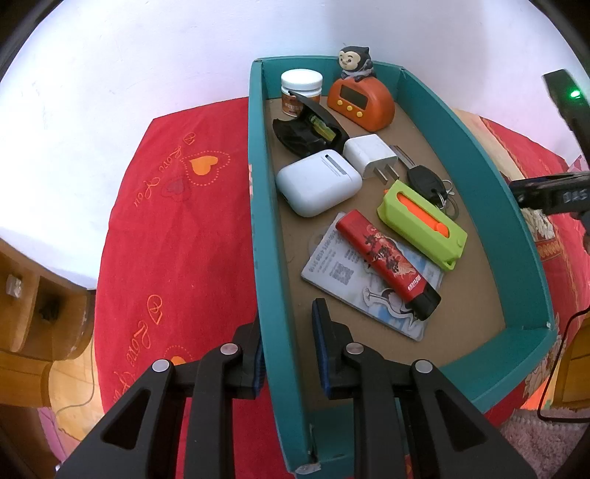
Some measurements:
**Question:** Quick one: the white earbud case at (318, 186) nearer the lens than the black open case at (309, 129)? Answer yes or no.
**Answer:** Yes

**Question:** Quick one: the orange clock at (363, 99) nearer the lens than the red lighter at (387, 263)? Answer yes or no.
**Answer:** No

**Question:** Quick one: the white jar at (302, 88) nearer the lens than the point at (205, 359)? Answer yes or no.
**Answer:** No

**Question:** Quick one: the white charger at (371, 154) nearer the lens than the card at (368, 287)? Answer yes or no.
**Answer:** No

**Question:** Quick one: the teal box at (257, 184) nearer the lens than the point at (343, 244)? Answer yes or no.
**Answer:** Yes

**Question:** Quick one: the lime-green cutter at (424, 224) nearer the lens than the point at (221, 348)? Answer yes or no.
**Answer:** No

